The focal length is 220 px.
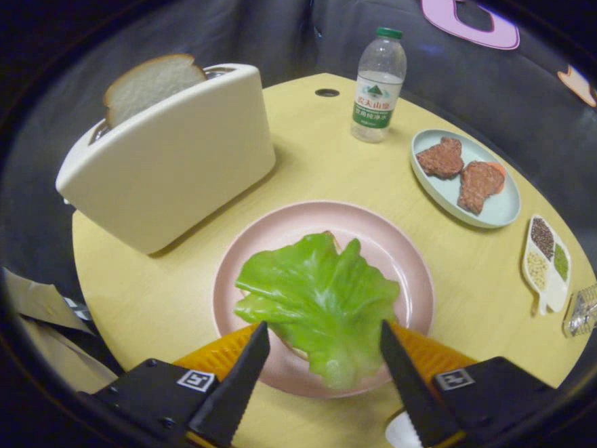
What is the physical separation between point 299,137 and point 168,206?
0.227m

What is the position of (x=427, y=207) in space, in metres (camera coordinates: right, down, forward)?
(0.160, -0.027, 0.245)

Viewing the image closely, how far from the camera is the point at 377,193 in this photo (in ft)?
0.858

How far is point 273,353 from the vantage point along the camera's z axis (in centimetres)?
16.4

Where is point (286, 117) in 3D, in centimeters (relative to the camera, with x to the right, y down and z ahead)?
(-2.9, -22.1, 36.0)

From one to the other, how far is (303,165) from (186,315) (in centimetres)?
25.4

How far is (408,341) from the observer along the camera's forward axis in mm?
96

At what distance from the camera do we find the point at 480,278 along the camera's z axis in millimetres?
191

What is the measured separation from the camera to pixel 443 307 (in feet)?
0.597

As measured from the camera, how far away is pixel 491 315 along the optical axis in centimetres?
16.4

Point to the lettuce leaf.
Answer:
[322,296]

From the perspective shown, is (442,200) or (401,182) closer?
(442,200)

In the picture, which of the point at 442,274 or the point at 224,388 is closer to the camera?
the point at 224,388

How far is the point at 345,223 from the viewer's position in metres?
0.218

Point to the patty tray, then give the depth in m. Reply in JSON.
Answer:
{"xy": [454, 194], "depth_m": 0.248}

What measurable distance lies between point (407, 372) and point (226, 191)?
243mm

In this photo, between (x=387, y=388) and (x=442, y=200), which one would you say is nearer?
(x=387, y=388)

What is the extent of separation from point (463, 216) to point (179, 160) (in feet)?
0.997

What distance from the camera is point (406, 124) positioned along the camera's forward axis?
1.118 ft
